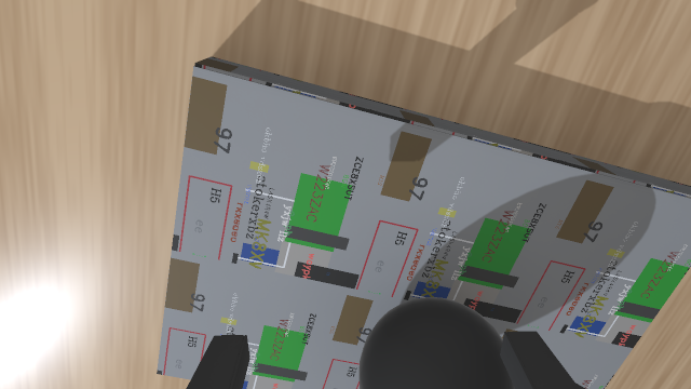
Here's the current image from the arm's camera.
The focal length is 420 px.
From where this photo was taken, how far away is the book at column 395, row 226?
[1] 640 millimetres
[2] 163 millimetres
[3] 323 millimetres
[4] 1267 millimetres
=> [2] 163 millimetres
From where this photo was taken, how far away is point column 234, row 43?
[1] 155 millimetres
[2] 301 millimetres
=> [1] 155 millimetres
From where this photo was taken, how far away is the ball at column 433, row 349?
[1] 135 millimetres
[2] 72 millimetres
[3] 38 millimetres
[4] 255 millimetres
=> [1] 135 millimetres
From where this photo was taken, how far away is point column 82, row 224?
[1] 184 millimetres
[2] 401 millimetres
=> [1] 184 millimetres
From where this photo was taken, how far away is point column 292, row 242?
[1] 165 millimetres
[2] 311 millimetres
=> [1] 165 millimetres
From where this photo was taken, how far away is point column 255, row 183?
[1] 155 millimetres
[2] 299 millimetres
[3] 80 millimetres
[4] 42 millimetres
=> [1] 155 millimetres
